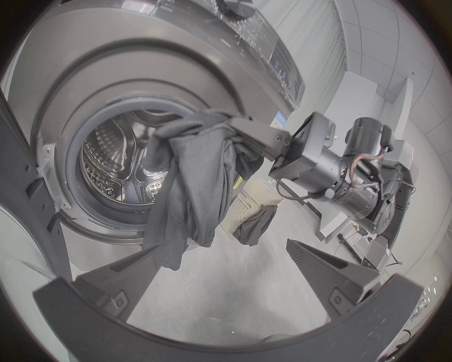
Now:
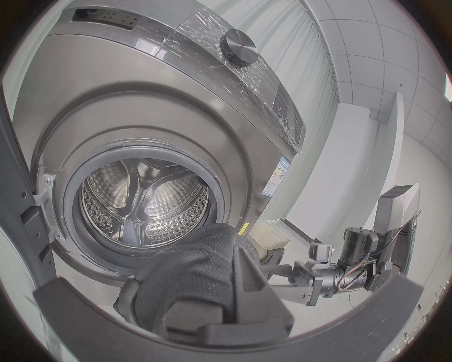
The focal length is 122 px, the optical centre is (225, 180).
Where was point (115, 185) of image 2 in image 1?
[112, 150]
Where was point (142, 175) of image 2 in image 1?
[138, 136]
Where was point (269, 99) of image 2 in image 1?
[266, 52]
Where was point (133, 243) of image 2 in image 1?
[135, 202]
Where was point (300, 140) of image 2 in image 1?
[299, 97]
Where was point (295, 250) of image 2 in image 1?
[288, 211]
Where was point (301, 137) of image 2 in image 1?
[299, 94]
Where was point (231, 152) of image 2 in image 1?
[226, 103]
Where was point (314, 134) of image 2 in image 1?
[316, 97]
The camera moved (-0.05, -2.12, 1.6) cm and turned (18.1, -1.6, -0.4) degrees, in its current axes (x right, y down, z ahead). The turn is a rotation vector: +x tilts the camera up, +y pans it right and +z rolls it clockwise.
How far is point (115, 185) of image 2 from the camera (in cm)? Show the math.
Match in image 1: (112, 150)
Lens distortion: too large to triangulate
Depth by eye ≈ 35.4 cm
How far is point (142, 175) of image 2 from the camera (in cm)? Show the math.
Match in image 1: (138, 136)
Lens distortion: too large to triangulate
Depth by eye ≈ 38.9 cm
